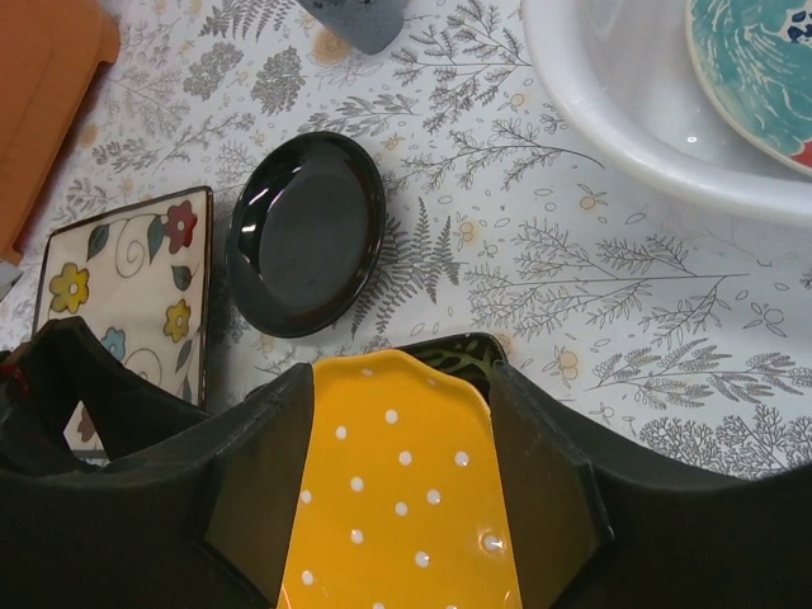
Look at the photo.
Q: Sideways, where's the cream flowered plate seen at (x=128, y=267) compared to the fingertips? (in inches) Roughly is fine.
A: Left: 10 inches.
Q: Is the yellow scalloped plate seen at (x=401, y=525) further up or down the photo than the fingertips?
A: Down.
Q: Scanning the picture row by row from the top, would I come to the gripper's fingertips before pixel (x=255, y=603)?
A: Yes.
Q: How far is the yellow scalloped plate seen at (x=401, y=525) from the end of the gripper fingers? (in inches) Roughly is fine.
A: Approximately 7 inches.
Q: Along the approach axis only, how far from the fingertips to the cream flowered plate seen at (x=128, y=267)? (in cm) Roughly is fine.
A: Approximately 23 centimeters.
